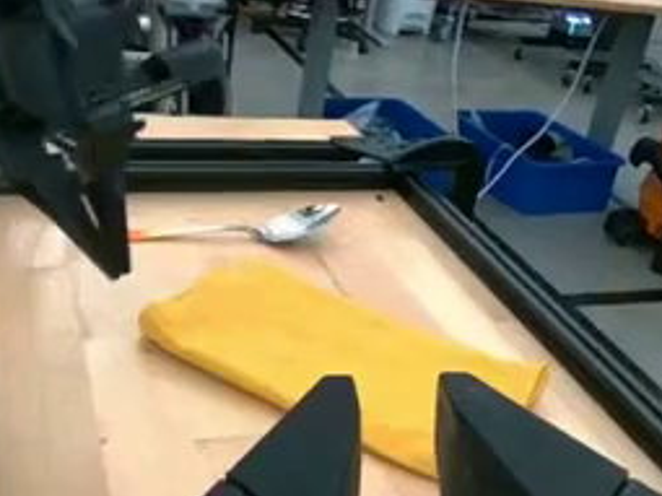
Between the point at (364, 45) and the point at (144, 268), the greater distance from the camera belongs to the point at (364, 45).
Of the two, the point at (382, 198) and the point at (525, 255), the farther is the point at (525, 255).
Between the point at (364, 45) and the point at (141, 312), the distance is 3.414 metres.
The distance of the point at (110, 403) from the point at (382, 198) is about 0.358 metres.
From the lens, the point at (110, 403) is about 0.445 metres away.
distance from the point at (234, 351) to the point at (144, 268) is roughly 0.118 metres
